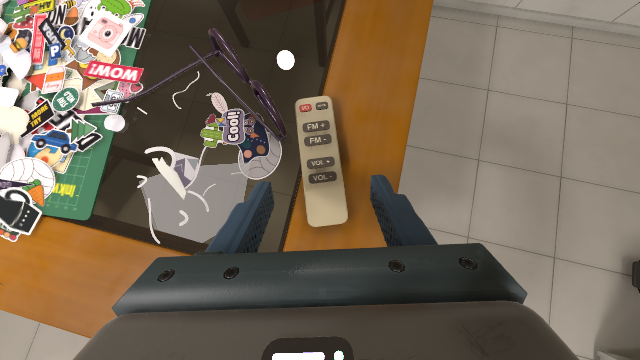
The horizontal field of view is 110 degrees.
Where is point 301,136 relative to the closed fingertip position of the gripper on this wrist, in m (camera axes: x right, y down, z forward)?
(-0.018, -0.049, 0.052)

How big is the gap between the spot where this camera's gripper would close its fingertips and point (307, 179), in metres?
0.05

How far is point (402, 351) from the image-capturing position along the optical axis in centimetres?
4.6

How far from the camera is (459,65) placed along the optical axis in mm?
1044

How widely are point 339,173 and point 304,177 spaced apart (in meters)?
0.03

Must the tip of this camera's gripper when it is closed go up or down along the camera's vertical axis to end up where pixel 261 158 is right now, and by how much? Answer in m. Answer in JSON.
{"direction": "up", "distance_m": 0.029}

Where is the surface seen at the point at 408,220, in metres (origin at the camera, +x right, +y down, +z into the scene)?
(0.042, 0.019, 0.107)

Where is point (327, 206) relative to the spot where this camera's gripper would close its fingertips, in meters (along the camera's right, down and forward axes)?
(0.006, 0.017, 0.040)

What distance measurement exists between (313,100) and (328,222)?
11.8 cm

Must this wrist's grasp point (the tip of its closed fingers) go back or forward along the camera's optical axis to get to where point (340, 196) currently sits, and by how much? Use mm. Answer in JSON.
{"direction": "forward", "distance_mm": 41}

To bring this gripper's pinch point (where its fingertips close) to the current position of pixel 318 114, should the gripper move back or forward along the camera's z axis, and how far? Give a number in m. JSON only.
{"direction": "forward", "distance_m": 0.055}

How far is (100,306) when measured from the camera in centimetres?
21.3

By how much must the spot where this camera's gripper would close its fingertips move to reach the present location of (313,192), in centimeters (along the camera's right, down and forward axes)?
(-0.7, 0.4, 4.3)

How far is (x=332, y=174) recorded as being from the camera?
8.12 inches

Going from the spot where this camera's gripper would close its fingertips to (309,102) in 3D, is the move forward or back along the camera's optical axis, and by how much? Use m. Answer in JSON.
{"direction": "forward", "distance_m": 0.057}

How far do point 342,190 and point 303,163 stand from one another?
0.145 ft

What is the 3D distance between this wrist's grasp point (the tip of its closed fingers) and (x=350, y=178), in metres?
0.06

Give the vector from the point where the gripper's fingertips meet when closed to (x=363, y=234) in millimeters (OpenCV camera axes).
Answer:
(40, 44, 47)

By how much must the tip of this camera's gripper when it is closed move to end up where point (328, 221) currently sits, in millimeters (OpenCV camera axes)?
(7, 30, 38)

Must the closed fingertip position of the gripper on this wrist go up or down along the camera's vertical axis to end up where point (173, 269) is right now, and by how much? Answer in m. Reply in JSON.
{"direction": "down", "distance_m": 0.021}
